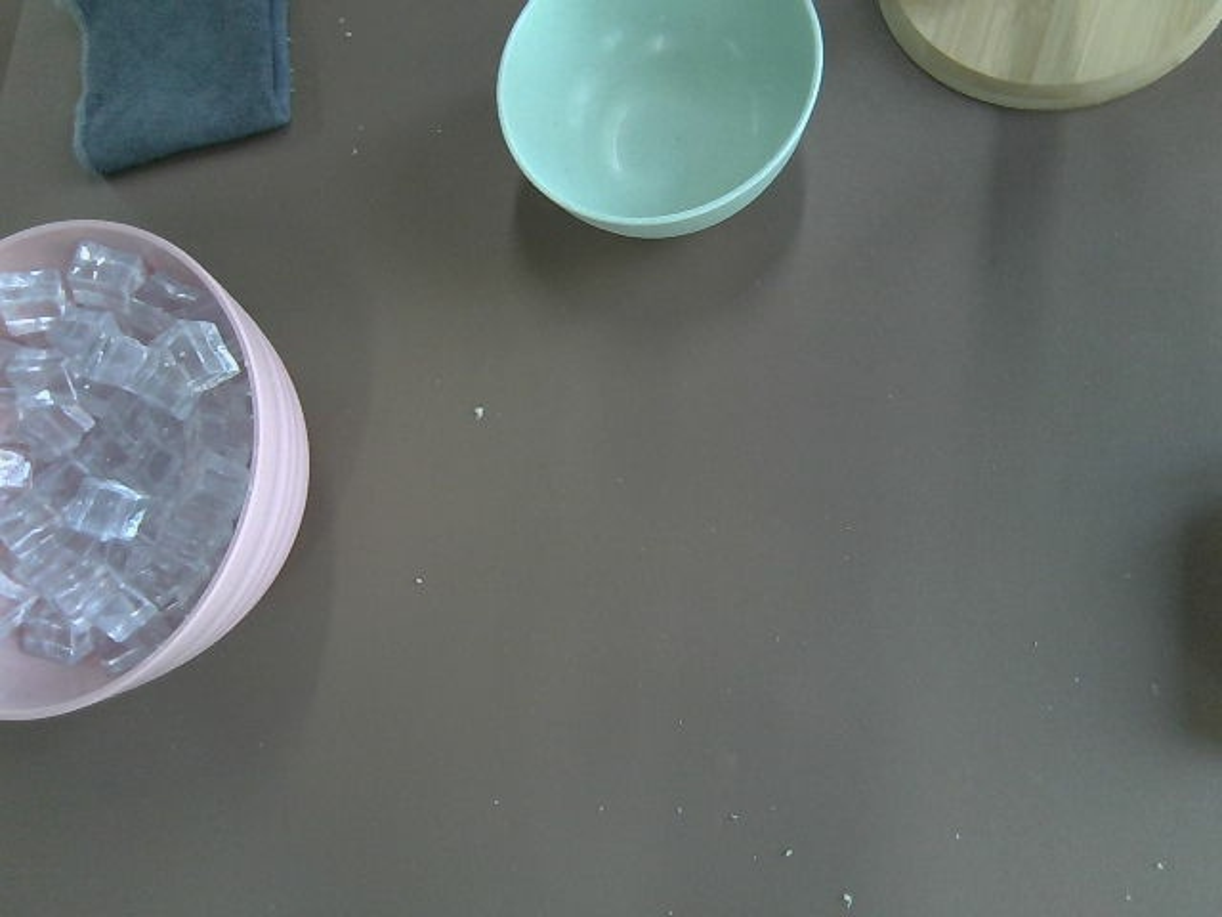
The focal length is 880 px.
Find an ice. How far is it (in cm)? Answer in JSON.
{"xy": [31, 295], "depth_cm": 38.0}
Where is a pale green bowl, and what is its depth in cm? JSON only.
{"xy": [652, 113], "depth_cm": 40.9}
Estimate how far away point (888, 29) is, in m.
0.40
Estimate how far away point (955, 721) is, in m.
0.35
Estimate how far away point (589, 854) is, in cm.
36.8
